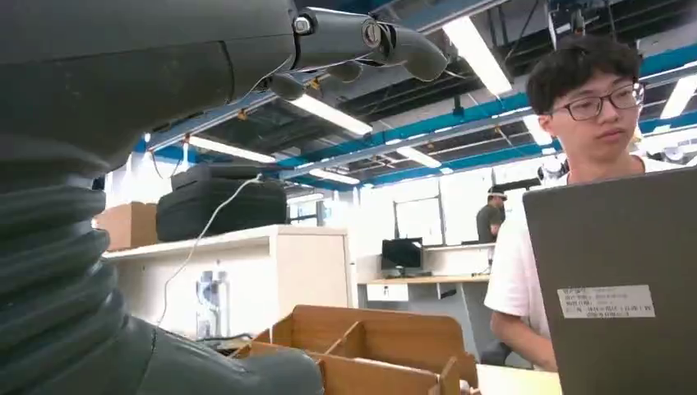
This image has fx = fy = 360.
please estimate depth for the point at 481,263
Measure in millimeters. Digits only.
2894

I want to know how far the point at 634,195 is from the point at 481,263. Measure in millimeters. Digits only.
2807

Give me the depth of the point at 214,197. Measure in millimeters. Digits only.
690

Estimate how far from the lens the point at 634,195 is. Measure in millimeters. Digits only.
272

